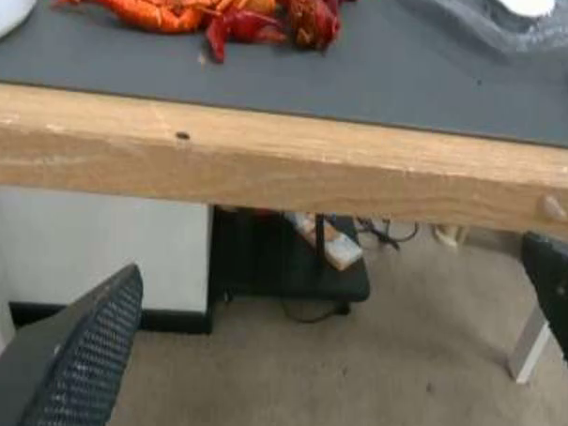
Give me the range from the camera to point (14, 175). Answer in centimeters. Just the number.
18.7

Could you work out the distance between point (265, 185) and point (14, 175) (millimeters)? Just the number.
104

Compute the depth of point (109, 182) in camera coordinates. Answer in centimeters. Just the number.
19.0

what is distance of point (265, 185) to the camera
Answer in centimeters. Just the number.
19.6

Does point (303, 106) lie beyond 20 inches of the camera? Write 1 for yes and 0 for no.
0

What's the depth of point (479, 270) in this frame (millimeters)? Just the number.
1467

